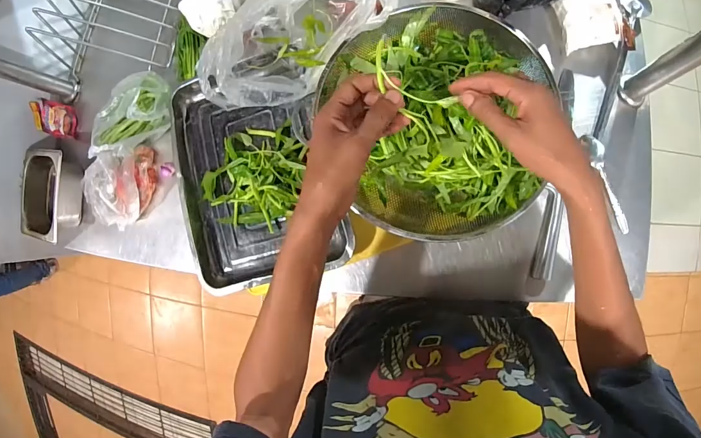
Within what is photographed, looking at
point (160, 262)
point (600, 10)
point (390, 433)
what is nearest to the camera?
point (390, 433)

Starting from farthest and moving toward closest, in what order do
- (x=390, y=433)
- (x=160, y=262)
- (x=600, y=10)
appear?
(x=160, y=262), (x=600, y=10), (x=390, y=433)

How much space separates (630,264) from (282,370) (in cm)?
53.3

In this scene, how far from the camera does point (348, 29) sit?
458 mm

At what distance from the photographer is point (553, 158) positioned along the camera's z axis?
285 millimetres

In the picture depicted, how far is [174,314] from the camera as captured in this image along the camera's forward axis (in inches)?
64.46

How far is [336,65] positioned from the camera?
479 millimetres

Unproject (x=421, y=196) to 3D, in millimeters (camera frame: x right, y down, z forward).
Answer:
(98, -31, 539)

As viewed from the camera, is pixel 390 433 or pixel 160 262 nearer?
pixel 390 433

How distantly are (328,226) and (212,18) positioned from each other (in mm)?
444

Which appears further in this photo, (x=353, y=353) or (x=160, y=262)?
(x=160, y=262)

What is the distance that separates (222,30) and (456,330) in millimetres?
473

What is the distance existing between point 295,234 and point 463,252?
29.5 cm

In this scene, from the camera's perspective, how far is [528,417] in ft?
0.895

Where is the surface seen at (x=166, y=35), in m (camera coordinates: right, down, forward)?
(-0.362, -0.338, 0.635)

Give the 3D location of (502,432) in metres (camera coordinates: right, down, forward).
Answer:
(0.112, 0.168, 0.257)

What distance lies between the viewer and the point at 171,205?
654mm

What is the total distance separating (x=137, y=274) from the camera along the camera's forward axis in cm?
166.3

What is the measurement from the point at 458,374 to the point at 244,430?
21.8 centimetres

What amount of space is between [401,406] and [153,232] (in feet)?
1.796

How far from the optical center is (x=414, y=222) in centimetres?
53.8

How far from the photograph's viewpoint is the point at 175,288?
1.619 meters

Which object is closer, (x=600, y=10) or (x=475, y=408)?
(x=475, y=408)
